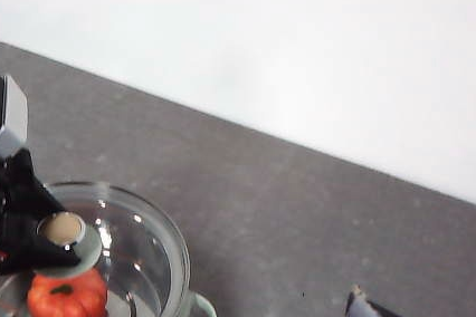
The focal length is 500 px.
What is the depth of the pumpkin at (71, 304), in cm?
49.4
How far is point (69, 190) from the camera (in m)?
0.54
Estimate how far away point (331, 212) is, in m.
0.74
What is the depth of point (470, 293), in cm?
65.3
